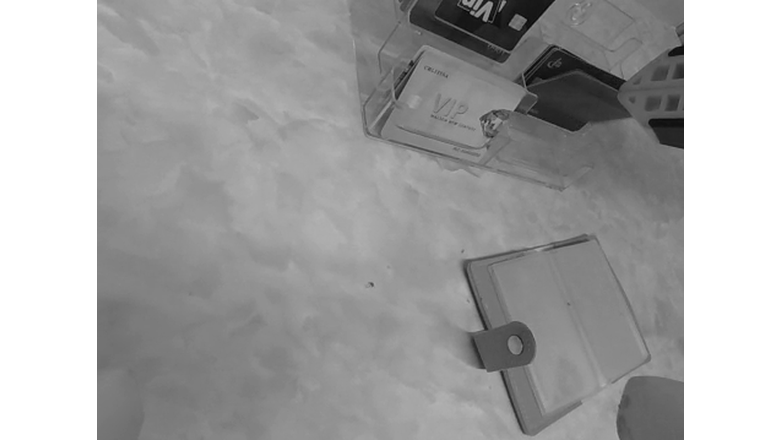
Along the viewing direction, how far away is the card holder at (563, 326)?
About 31.9 centimeters
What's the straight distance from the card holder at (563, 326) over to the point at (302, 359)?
About 18.6 centimeters
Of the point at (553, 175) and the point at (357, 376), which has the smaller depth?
The point at (357, 376)
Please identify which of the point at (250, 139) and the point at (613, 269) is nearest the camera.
The point at (250, 139)
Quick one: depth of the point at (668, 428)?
About 8.1 centimeters
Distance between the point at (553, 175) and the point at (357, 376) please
About 25.6 centimeters
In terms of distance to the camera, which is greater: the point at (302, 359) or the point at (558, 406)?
The point at (558, 406)
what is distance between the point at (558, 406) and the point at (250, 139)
About 23.4 centimeters
